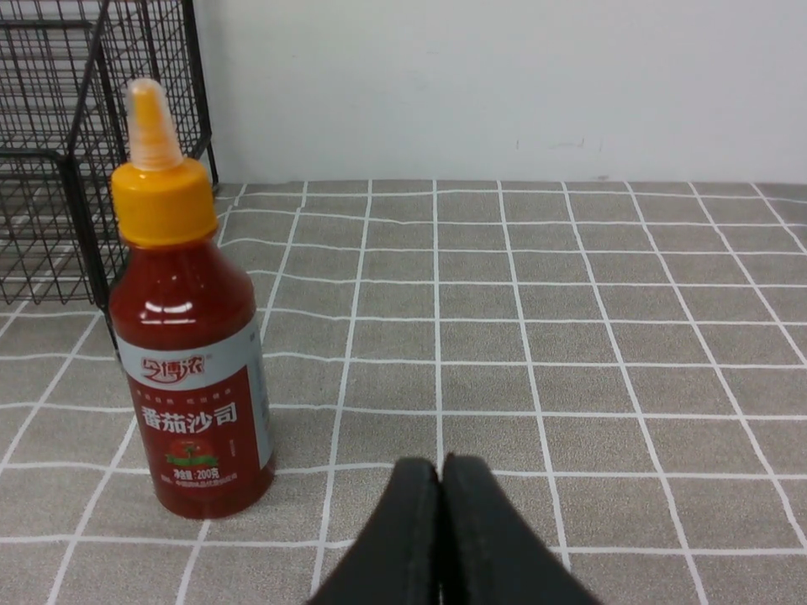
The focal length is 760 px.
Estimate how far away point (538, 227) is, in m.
0.538
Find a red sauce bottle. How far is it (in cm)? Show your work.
Location: (187, 334)
Edges: (110, 308), (252, 288)
Apparent size = sqrt((252 - 110)^2 + (308 - 288)^2) = 143 px
True size ≈ 5.0 cm
Distance from the camera = focal length * true size / apparent size = 760 * 5.0 / 143 = 26.6 cm
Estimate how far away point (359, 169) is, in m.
0.592
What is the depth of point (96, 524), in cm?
31.9
